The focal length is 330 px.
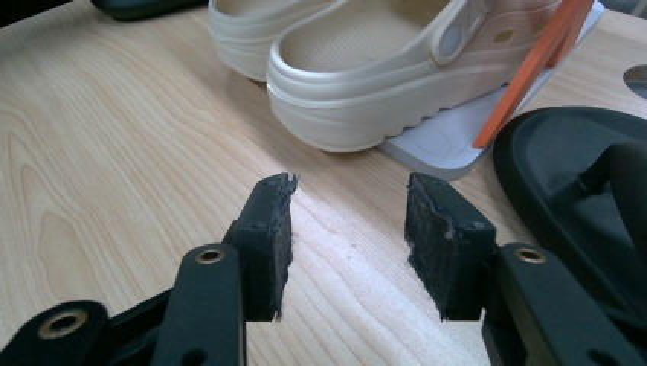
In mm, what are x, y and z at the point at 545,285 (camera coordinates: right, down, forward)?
(41, 19, 61)

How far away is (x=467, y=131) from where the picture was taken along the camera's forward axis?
0.217 m

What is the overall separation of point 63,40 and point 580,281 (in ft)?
1.617

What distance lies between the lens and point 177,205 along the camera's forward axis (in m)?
0.216

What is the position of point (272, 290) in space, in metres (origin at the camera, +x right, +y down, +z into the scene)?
(-0.012, 0.025, 0.076)

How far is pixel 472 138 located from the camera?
214mm

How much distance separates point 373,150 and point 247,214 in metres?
0.160

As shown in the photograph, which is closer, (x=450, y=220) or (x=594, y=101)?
(x=450, y=220)

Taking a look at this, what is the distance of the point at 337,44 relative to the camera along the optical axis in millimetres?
223

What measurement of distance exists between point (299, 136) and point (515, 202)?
5.09 inches

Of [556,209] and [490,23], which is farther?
[490,23]

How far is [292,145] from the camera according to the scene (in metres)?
0.238

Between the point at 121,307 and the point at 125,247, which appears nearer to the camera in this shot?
the point at 121,307

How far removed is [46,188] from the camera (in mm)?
234

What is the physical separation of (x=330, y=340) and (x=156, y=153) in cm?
18.2

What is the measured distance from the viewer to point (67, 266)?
0.197 m

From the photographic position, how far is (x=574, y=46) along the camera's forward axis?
272 millimetres
